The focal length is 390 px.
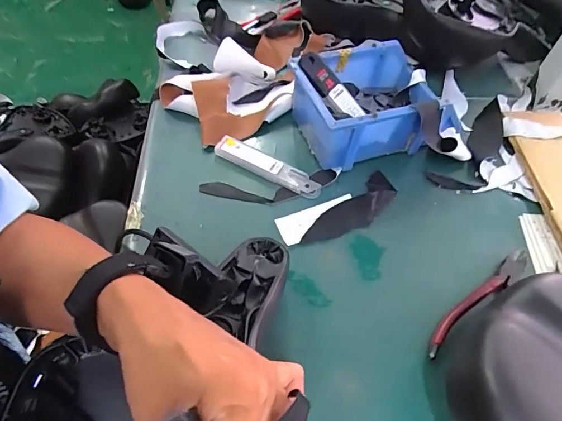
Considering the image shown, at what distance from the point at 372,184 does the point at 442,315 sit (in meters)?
0.158

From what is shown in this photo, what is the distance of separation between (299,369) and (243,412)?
0.072 metres

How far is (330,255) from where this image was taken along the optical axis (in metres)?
0.389

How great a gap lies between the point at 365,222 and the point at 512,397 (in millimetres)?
203

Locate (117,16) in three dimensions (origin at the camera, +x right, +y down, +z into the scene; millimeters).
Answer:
(-784, -928, 1884)

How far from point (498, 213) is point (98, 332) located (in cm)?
40.6

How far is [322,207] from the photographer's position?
41.7 cm

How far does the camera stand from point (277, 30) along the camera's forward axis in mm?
579

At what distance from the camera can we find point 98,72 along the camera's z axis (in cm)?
177.7

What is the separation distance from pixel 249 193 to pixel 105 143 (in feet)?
1.793

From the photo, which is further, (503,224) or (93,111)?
(93,111)

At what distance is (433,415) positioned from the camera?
1.012 ft

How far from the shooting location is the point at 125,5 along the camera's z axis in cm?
191.6

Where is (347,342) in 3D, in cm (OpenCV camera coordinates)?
(5.7, 11.4, 33.9)

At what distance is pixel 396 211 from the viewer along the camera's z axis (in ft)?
1.397

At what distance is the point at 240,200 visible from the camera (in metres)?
0.419

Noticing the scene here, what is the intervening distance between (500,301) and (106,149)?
0.773 meters

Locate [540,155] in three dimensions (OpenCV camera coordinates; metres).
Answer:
(0.312, -0.066, 0.473)

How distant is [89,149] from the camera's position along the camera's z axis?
0.836 meters

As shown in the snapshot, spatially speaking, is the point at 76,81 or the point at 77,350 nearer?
the point at 77,350

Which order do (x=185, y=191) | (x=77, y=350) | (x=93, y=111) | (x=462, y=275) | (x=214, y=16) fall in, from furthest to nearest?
(x=93, y=111) → (x=214, y=16) → (x=185, y=191) → (x=462, y=275) → (x=77, y=350)

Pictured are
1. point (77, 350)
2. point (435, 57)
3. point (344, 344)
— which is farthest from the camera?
point (435, 57)

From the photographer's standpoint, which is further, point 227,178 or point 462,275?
point 227,178
